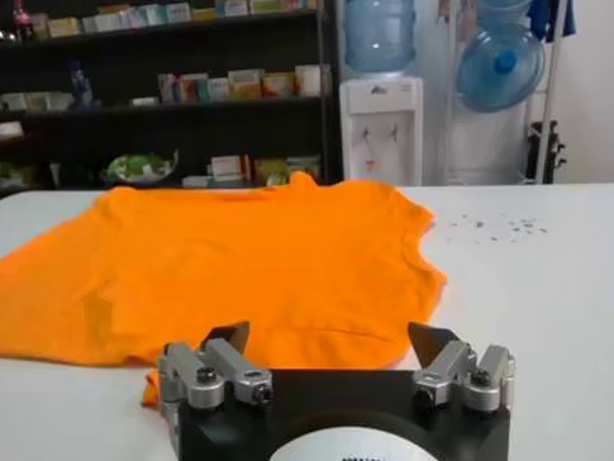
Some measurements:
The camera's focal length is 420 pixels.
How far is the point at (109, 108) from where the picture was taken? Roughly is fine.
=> about 6 feet
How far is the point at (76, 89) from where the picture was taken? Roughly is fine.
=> about 6 feet
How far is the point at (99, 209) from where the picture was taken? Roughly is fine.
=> about 2 feet
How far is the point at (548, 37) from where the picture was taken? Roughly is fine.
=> about 4 feet
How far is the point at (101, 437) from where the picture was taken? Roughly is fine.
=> about 1 foot
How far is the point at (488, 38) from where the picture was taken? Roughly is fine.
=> about 5 feet
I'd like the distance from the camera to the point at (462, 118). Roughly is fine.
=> about 6 feet
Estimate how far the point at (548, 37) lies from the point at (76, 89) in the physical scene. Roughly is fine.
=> about 6 feet
